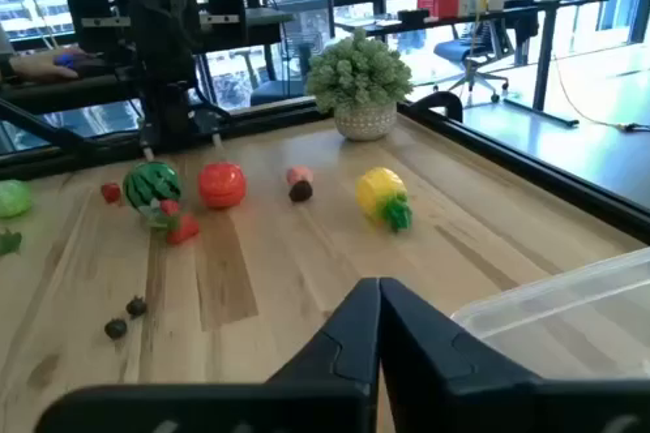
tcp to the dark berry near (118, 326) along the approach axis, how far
The dark berry near (118, 326): 177mm.
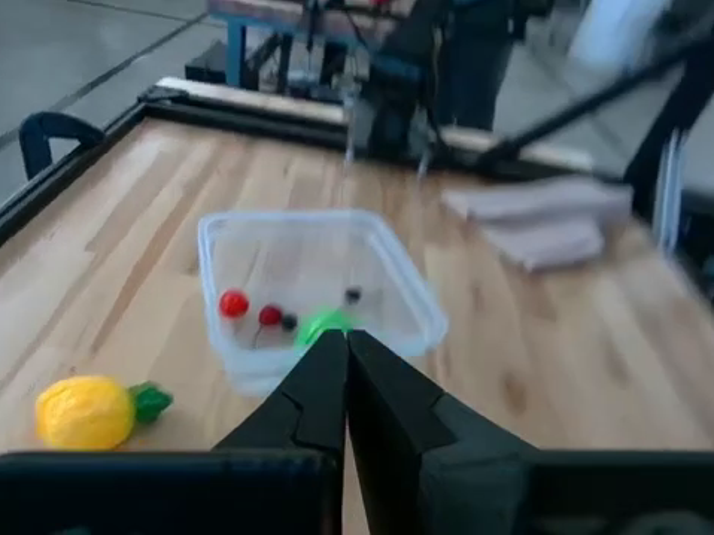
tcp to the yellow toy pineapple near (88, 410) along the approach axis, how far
The yellow toy pineapple near (88, 410): 143mm.
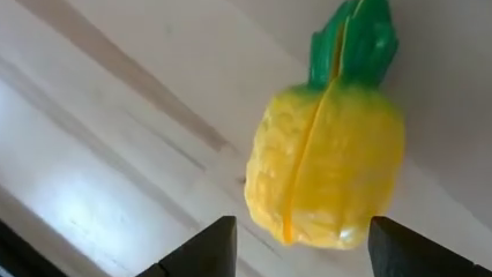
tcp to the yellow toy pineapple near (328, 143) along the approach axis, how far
The yellow toy pineapple near (328, 143): 7mm.
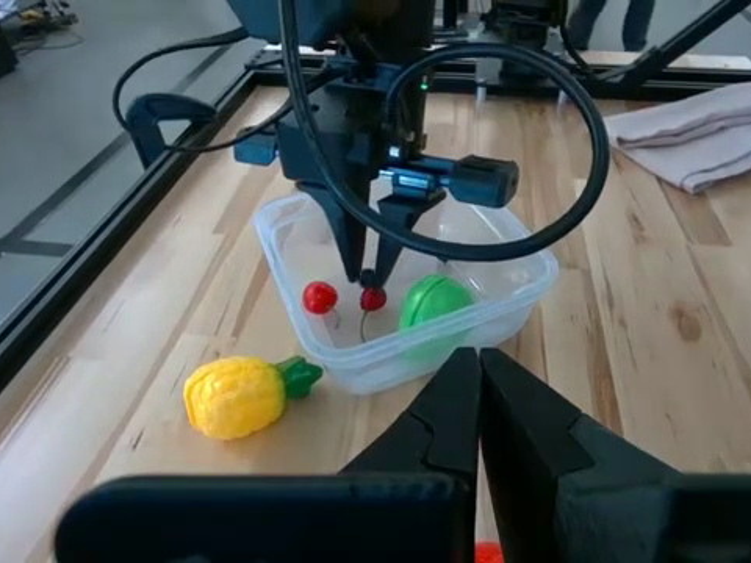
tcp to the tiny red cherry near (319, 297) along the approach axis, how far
The tiny red cherry near (319, 297): 241mm.
